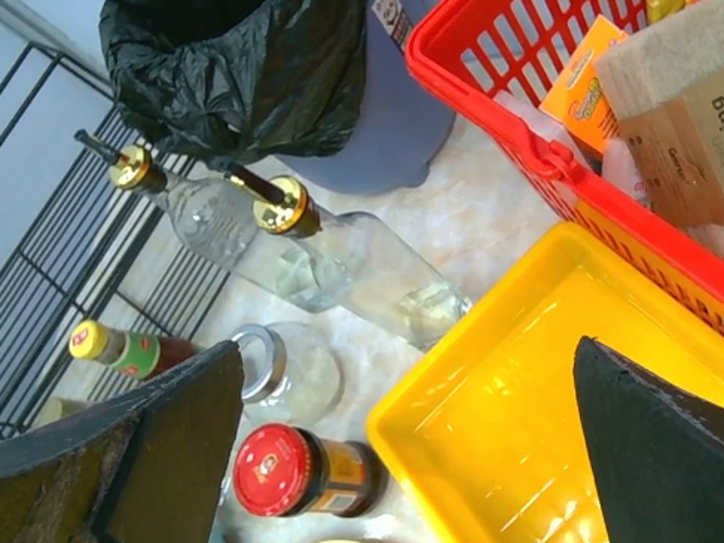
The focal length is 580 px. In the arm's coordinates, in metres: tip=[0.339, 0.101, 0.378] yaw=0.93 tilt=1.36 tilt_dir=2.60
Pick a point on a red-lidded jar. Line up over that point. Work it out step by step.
Red-lidded jar: pixel (292, 472)
Going straight down, the gripper lands at: (612, 493)
Error right in the picture ≈ -0.203 m
Error up in the picture ≈ 0.010 m
Picture right, in the arm's axes = (cos(yaw), sin(yaw)) = (cos(0.93), sin(0.93)) = (0.598, 0.802)
Picture up, in the arm's axes = (-sin(yaw), cos(yaw)) = (-0.802, 0.598)
Move = error right · picture right + error up · picture up = -0.203 · (0.598, 0.802) + 0.010 · (-0.802, 0.598) = (-0.129, -0.157) m
New position = tip + move = (0.339, 0.101) + (-0.129, -0.157) = (0.210, -0.056) m
Length of the move = √((-0.129)² + (-0.157)²) = 0.203 m
Already lined up (within 0.02 m)? 0.203 ≥ 0.02, so no
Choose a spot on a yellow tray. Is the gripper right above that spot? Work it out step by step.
Yellow tray: pixel (479, 438)
Going straight down, the gripper lands at: (612, 493)
Error right in the picture ≈ -0.105 m
Error up in the picture ≈ 0.049 m
Picture right, in the arm's axes = (cos(yaw), sin(yaw)) = (cos(0.93), sin(0.93)) = (0.598, 0.802)
Picture up, in the arm's axes = (-sin(yaw), cos(yaw)) = (-0.802, 0.598)
Move = error right · picture right + error up · picture up = -0.105 · (0.598, 0.802) + 0.049 · (-0.802, 0.598) = (-0.102, -0.055) m
New position = tip + move = (0.339, 0.101) + (-0.102, -0.055) = (0.237, 0.046) m
Length of the move = √((-0.102)² + (-0.055)²) = 0.116 m
Lined up (within 0.02 m)? 0.116 ≥ 0.02, so no
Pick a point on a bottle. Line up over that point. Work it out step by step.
Bottle: pixel (367, 268)
Going straight down, the gripper lands at: (612, 493)
Error right in the picture ≈ -0.118 m
Error up in the picture ≈ 0.132 m
Picture right, in the arm's axes = (cos(yaw), sin(yaw)) = (cos(0.93), sin(0.93)) = (0.598, 0.802)
Picture up, in the arm's axes = (-sin(yaw), cos(yaw)) = (-0.802, 0.598)
Move = error right · picture right + error up · picture up = -0.118 · (0.598, 0.802) + 0.132 · (-0.802, 0.598) = (-0.176, -0.016) m
New position = tip + move = (0.339, 0.101) + (-0.176, -0.016) = (0.163, 0.085) m
Length of the move = √((-0.176)² + (-0.016)²) = 0.177 m
Already lined up (within 0.02 m)? 0.177 ≥ 0.02, so no
